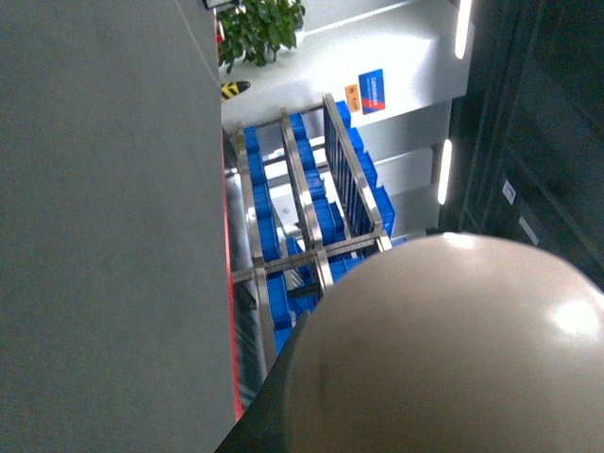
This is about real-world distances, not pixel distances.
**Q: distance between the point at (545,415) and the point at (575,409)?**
5 millimetres

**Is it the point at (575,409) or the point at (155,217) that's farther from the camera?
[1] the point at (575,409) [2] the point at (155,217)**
[2] the point at (155,217)

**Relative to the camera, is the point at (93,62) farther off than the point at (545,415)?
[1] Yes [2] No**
[1] Yes

